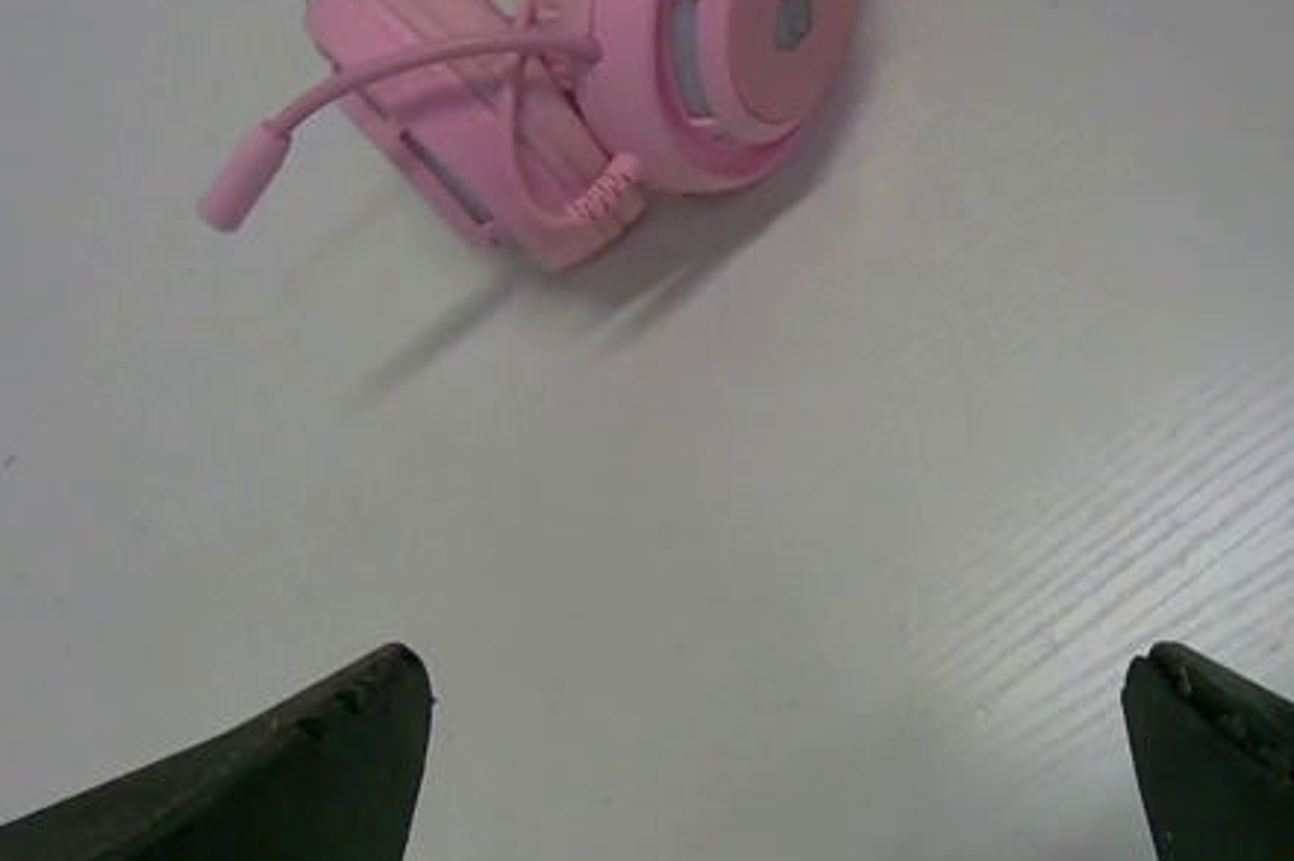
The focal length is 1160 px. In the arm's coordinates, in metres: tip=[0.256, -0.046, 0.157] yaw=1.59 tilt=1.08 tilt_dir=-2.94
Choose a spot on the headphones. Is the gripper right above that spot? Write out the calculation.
Headphones: at (669, 54)
Where the gripper would land: (992, 697)
Error right in the image ≈ -0.060 m
Error up in the image ≈ 0.156 m
Image right, in the arm's axes = (cos(yaw), sin(yaw)) = (cos(1.59), sin(1.59)) = (-0.019, 1.000)
Image up, in the arm's axes = (-sin(yaw), cos(yaw)) = (-1.000, -0.019)
Move = error right · image right + error up · image up = -0.060 · (-0.019, 1.000) + 0.156 · (-1.000, -0.019) = (-0.155, -0.063) m
Target = tip + move = (0.256, -0.046) + (-0.155, -0.063) = (0.101, -0.109) m
Length of the move = √((-0.155)² + (-0.063)²) = 0.167 m
Lined up (within 0.02 m)? 0.167 ≥ 0.02, so no
